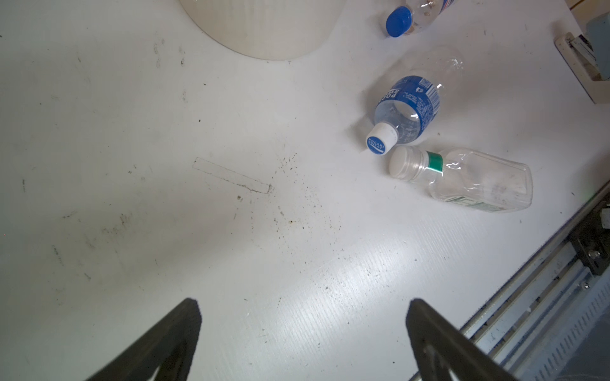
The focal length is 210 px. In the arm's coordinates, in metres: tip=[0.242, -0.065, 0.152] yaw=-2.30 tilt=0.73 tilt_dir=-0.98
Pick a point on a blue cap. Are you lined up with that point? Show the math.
Blue cap: pixel (399, 21)
Spot straight below the gripper: (272, 272)
Offset right in the picture ≈ 0.161 m
Offset up in the picture ≈ 0.308 m
Picture right, in the arm's axes = (cos(yaw), sin(yaw)) = (cos(-2.30), sin(-2.30)) = (-0.666, -0.746)
Picture up, in the arm's axes = (-sin(yaw), cos(yaw)) = (0.746, -0.666)
Move = offset right × picture right + offset up × picture up = 0.161 × (-0.666, -0.746) + 0.308 × (0.746, -0.666) = (0.123, -0.325) m
Goal = tip + move = (0.242, -0.065) + (0.123, -0.325) = (0.365, -0.390) m
Distance to move = √(0.123² + (-0.325)²) = 0.347 m
Lined up (within 0.02 m)? 0.347 ≥ 0.02, so no
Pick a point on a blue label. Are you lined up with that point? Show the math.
Blue label: pixel (414, 90)
Spot straight below the gripper: (272, 272)
Offset right in the picture ≈ 0.147 m
Offset up in the picture ≈ 0.185 m
Picture right, in the arm's axes = (cos(yaw), sin(yaw)) = (cos(-2.30), sin(-2.30)) = (-0.666, -0.746)
Picture up, in the arm's axes = (-sin(yaw), cos(yaw)) = (0.746, -0.666)
Move = offset right × picture right + offset up × picture up = 0.147 × (-0.666, -0.746) + 0.185 × (0.746, -0.666) = (0.040, -0.233) m
Goal = tip + move = (0.242, -0.065) + (0.040, -0.233) = (0.282, -0.298) m
Distance to move = √(0.040² + (-0.233)²) = 0.236 m
Lined up (within 0.02 m)? 0.236 ≥ 0.02, so no
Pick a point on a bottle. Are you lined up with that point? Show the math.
Bottle: pixel (481, 181)
Spot straight below the gripper: (272, 272)
Offset right in the picture ≈ 0.237 m
Offset up in the picture ≈ 0.094 m
Picture right, in the arm's axes = (cos(yaw), sin(yaw)) = (cos(-2.30), sin(-2.30)) = (-0.666, -0.746)
Picture up, in the arm's axes = (-sin(yaw), cos(yaw)) = (0.746, -0.666)
Move = offset right × picture right + offset up × picture up = 0.237 × (-0.666, -0.746) + 0.094 × (0.746, -0.666) = (-0.088, -0.239) m
Goal = tip + move = (0.242, -0.065) + (-0.088, -0.239) = (0.154, -0.304) m
Distance to move = √((-0.088)² + (-0.239)²) = 0.255 m
Lined up (within 0.02 m)? 0.255 ≥ 0.02, so no
